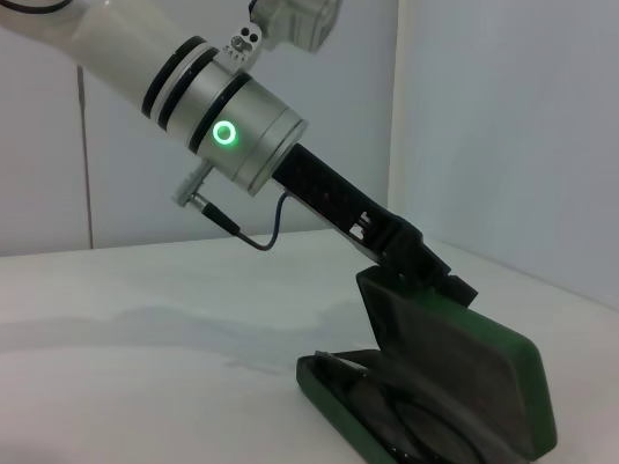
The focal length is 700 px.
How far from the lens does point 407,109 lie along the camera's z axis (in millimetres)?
934

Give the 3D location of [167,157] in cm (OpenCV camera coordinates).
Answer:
(-17.0, -8.9, 83.7)

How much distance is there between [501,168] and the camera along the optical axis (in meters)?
0.800

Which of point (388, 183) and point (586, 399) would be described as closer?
point (586, 399)

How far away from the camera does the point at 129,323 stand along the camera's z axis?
597 mm

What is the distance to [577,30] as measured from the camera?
68.9 centimetres

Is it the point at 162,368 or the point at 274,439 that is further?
the point at 162,368

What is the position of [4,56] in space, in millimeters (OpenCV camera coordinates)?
(-316, -182, 729)

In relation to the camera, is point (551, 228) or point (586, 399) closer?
point (586, 399)

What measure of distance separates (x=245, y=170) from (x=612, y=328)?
40.4cm

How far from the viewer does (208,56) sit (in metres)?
0.435

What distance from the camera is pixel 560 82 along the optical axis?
714 millimetres

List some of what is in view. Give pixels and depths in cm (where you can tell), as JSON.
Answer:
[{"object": "glasses", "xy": [422, 434]}, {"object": "case", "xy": [508, 374], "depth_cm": 37.4}]

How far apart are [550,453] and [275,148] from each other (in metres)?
0.252

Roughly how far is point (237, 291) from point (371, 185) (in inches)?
13.83

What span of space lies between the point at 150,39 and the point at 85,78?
14.92 inches

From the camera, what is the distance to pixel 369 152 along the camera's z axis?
37.83 inches

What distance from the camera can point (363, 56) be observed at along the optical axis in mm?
916
